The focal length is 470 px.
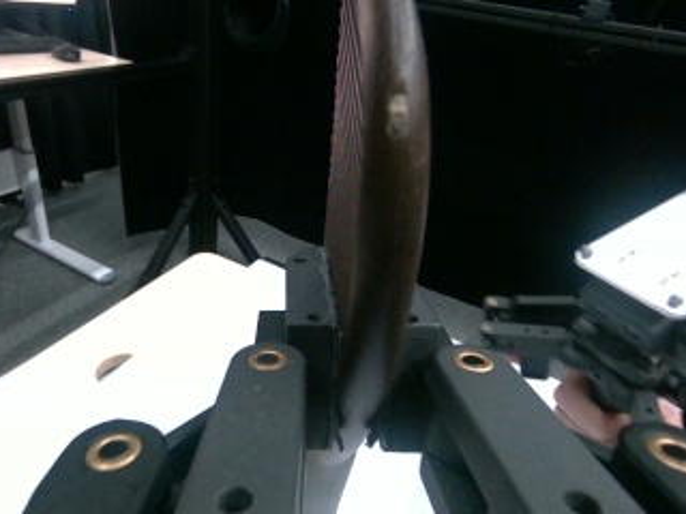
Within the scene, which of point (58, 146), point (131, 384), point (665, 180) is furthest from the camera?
point (58, 146)

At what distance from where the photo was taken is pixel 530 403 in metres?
0.067

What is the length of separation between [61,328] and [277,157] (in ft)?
2.870

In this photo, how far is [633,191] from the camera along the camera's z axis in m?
1.184

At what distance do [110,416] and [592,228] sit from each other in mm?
1220

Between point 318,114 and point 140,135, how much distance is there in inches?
23.85

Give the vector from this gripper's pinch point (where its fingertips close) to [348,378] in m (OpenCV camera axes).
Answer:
(0.002, 0.012, -0.038)

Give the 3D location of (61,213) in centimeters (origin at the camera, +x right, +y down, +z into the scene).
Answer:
(-121.6, -19.0, 189.7)

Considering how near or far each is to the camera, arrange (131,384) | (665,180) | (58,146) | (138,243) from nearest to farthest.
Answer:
(131,384), (665,180), (138,243), (58,146)

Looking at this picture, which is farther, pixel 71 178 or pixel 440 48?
pixel 71 178

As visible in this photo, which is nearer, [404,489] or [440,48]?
[404,489]

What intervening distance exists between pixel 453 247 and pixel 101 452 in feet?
4.716

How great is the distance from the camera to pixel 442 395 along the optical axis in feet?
0.240

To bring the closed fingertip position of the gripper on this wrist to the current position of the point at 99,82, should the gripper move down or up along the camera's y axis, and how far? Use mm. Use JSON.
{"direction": "up", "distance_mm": 447}

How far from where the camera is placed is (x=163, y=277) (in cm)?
61.5

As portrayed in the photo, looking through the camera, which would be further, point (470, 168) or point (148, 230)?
point (148, 230)

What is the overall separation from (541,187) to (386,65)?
4.342ft

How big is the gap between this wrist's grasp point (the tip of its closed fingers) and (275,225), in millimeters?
1606

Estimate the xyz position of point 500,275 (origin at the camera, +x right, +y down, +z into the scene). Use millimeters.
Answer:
(459, 54, 1417)

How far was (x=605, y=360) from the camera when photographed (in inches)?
10.40

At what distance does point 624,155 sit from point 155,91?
1321 mm

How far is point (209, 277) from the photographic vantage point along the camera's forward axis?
63.1 centimetres

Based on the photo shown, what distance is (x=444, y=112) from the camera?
1.292 meters

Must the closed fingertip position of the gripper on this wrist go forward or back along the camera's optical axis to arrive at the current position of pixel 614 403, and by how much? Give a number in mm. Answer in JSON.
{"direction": "forward", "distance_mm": 139}

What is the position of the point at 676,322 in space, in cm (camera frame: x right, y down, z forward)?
(16.7, 3.3, 25.0)

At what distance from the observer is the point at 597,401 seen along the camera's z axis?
0.265 meters

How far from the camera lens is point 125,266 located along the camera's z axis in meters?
1.672
